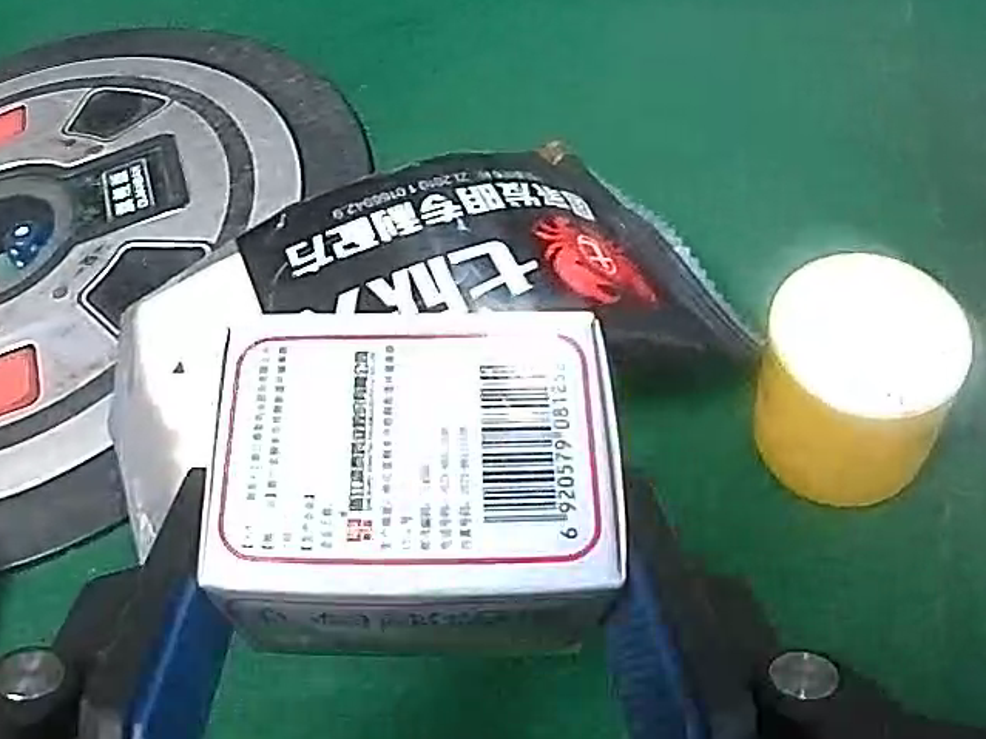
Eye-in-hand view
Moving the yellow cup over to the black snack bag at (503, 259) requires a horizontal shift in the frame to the left.
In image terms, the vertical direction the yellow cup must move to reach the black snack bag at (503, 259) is up.
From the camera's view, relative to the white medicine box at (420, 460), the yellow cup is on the right.
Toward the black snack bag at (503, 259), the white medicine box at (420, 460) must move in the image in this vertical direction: up.
